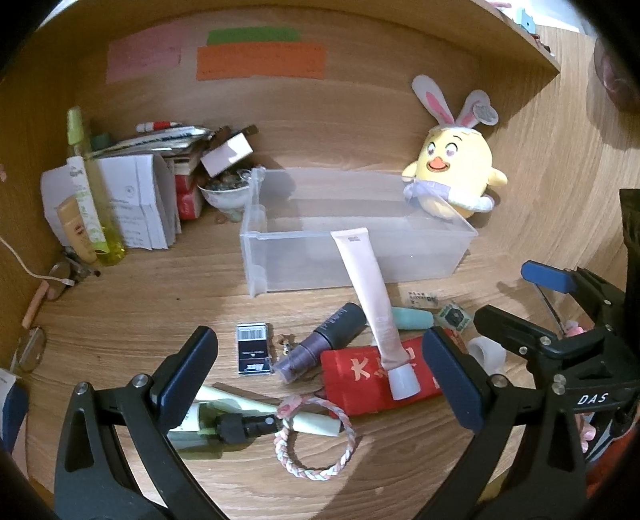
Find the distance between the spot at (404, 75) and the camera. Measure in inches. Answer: 13
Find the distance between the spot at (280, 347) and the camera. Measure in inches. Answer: 8
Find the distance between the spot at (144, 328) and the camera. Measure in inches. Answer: 8
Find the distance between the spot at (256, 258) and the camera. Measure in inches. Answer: 8
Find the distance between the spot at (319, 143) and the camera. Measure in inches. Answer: 16
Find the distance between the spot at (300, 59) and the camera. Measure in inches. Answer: 12
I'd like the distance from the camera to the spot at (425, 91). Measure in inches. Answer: 14
